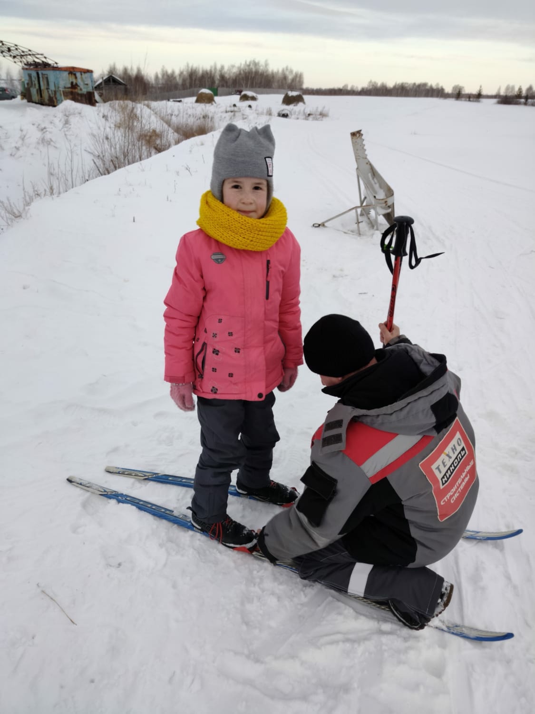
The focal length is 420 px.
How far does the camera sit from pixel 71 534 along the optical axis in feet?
6.73

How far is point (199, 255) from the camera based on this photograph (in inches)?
67.7

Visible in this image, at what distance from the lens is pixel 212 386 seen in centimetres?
185

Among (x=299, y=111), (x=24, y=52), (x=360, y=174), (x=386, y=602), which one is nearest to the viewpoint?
(x=386, y=602)

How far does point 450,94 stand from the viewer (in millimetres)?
47406

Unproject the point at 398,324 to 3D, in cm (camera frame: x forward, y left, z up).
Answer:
(416, -129, 32)

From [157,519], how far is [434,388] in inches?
60.5

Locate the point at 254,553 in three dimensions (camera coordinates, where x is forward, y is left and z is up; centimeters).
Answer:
(204, 6, -95)

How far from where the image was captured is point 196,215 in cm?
604

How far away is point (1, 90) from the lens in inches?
1036

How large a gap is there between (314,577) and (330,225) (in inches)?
218

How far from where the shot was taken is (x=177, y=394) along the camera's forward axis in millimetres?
1865

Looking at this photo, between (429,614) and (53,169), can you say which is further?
(53,169)

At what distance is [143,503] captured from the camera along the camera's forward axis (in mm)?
2229

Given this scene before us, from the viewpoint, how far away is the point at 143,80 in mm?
31656

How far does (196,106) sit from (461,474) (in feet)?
88.9

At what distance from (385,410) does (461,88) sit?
47.8m

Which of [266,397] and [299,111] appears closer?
[266,397]

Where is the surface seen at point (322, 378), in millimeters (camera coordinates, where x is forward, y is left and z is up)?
(1652, -214, -83)

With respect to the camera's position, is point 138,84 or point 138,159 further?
point 138,84

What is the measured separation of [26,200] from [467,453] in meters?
8.15

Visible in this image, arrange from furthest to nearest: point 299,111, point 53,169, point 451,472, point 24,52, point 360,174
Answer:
point 299,111 → point 24,52 → point 53,169 → point 360,174 → point 451,472

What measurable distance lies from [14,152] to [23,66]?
898 cm
